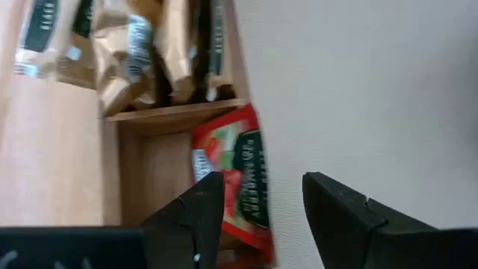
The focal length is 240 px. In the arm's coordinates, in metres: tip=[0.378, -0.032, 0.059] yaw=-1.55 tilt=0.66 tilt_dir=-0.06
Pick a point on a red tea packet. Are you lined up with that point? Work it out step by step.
Red tea packet: pixel (233, 175)
Spot straight below the gripper: (263, 176)
Offset right in the image ≈ -0.013 m
Offset up in the image ≈ 0.001 m
Image right, in the arm's axes = (cos(yaw), sin(yaw)) = (cos(-1.55), sin(-1.55)) = (0.021, -1.000)
Image up, in the arm's axes = (-sin(yaw), cos(yaw)) = (1.000, 0.021)
Move = offset right × image right + offset up × image up = -0.013 × (0.021, -1.000) + 0.001 × (1.000, 0.021) = (0.001, 0.013) m
New position = tip + move = (0.378, -0.032) + (0.001, 0.013) = (0.379, -0.019) m
Distance to move = √(0.001² + 0.013²) = 0.013 m
Lined up (within 0.02 m)? 0.013 < 0.02, so yes
